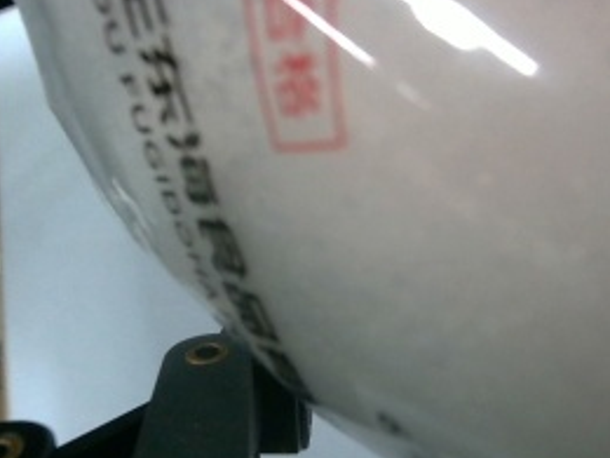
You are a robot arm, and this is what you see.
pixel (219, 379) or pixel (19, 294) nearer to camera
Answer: pixel (219, 379)
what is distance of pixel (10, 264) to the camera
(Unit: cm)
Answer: 22.4
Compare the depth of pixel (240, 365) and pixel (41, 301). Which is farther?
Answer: pixel (41, 301)
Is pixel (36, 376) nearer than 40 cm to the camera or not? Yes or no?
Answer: Yes.
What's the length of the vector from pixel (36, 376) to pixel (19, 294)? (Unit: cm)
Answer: 4.0
